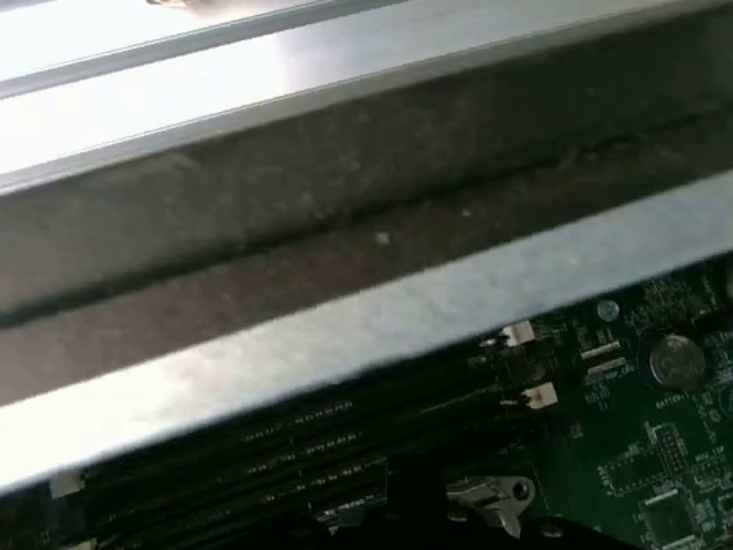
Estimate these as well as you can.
Camera distance of the surface at column 729, row 543, in millimeters?
176
Looking at this photo, would you say the surface at column 30, row 499 is nearer to the camera than the surface at column 697, row 81? Answer yes or no.
No.
Where along the depth axis is the surface at column 147, row 531, counting from the camera, in millimeters?
168
I'm checking: the surface at column 683, row 316 further than 91 mm from the camera? Answer yes or no.
Yes.
Is it the surface at column 318, row 345 or the surface at column 282, row 498 that's closer to the camera?
surface at column 318, row 345
